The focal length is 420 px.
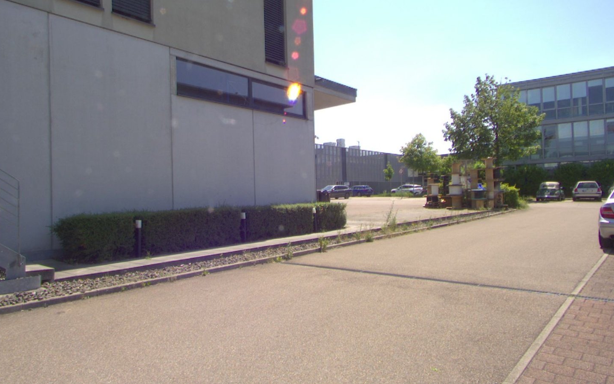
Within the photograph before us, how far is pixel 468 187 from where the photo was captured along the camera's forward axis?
26.3 m

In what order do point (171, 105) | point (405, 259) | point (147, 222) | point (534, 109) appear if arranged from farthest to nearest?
point (534, 109) > point (171, 105) > point (405, 259) > point (147, 222)

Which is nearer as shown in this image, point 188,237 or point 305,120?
point 188,237

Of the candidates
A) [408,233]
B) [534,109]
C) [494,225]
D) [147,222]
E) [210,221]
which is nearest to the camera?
[147,222]

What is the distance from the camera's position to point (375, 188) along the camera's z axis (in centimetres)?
6352

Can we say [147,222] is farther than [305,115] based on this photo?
No

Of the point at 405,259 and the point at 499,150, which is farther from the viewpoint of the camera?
the point at 499,150

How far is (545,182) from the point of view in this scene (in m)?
39.8

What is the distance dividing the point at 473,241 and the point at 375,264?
463cm

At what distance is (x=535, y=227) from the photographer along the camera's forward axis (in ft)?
50.8

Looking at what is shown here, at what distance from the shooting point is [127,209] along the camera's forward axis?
9.17 m

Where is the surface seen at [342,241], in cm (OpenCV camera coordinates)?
(94, 129, 1157)

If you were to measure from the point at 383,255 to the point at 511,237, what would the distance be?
526cm

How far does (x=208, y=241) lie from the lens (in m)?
9.62

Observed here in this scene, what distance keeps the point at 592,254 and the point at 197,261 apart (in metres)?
8.12

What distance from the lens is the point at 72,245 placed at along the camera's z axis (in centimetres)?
767

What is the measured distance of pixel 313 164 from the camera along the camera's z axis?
1480cm

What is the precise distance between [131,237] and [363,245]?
233 inches

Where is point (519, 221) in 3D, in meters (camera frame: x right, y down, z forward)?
(8.76, 1.18, 18.31)

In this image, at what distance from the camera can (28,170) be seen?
25.1 feet

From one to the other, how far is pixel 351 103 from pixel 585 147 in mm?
34179

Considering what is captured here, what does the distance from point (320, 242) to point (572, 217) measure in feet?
46.7

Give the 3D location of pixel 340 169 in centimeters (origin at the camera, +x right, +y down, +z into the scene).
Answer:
(614, -406, 8028)
